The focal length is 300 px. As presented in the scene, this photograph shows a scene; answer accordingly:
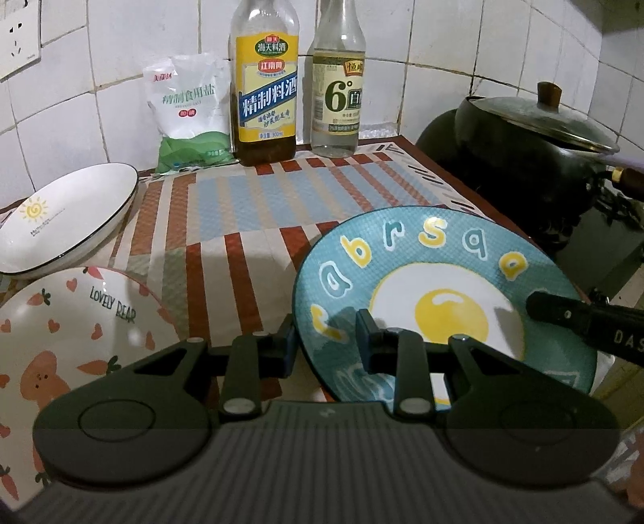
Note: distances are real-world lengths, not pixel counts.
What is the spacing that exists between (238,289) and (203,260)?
4.4 cm

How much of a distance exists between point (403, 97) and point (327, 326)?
414 millimetres

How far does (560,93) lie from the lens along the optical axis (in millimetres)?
283

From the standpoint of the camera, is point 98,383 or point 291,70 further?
point 291,70

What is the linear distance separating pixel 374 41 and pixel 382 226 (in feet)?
1.032

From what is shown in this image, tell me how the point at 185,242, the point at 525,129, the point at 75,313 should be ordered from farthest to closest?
the point at 525,129 → the point at 185,242 → the point at 75,313

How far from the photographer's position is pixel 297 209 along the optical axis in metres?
0.284

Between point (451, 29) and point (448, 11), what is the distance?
3.3 cm

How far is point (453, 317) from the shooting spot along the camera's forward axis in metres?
0.175

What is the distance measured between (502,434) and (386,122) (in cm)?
47.6

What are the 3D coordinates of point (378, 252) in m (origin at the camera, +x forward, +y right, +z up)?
(0.216, 0.039, -0.002)

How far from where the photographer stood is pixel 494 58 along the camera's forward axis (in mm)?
418

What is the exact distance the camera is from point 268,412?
0.058 meters

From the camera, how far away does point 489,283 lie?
0.196 m

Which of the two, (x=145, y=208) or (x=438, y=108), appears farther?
(x=438, y=108)

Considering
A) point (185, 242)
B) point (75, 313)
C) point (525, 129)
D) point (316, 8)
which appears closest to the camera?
point (75, 313)

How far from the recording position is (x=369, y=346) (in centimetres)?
10.9

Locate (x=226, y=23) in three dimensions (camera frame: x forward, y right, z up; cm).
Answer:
(28.1, -12.2, 27.9)

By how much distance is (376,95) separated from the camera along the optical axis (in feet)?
1.363

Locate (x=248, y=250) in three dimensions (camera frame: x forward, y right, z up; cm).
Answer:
(23.2, -6.0, -0.2)

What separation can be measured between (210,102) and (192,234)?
6.83 inches

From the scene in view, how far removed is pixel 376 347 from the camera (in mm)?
108
